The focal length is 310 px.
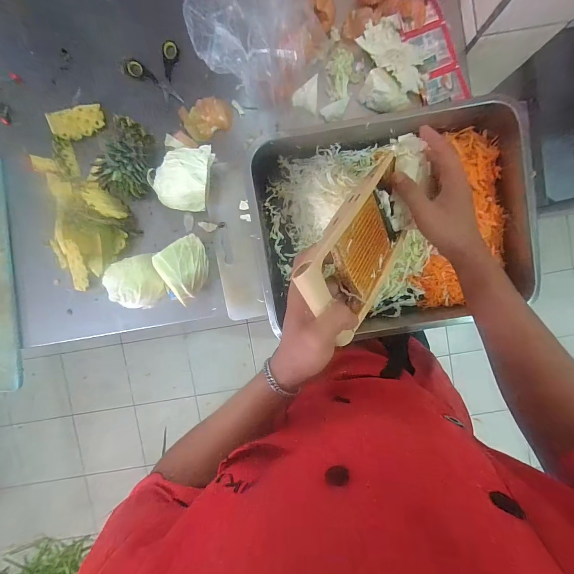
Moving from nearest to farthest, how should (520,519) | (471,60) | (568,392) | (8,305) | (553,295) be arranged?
(520,519), (568,392), (8,305), (471,60), (553,295)

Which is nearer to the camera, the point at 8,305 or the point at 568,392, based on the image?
the point at 568,392

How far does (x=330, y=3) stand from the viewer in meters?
0.494

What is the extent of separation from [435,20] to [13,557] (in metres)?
2.525

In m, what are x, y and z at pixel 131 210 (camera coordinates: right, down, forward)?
(-0.273, -0.134, 0.537)

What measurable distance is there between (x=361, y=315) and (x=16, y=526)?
82.80 inches

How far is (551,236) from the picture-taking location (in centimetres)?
134.9

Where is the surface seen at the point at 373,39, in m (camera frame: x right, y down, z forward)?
(0.144, -0.414, 0.512)

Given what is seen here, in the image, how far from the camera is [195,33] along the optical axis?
0.424 meters

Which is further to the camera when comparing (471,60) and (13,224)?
(471,60)

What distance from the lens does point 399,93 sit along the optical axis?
52.6 cm

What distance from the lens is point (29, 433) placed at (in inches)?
59.84

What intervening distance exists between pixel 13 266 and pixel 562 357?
0.807m

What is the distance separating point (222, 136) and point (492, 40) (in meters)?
0.748

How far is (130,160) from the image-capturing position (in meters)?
0.495

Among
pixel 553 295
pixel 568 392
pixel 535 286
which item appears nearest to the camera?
pixel 568 392

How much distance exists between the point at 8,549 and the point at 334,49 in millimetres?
2362

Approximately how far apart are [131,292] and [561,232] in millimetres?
1663

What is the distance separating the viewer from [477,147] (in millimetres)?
508

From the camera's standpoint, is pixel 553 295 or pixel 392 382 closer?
pixel 392 382

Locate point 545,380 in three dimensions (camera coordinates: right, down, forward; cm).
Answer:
(26.1, 9.4, 30.8)

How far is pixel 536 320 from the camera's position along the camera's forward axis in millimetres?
327

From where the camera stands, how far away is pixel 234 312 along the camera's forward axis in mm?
586
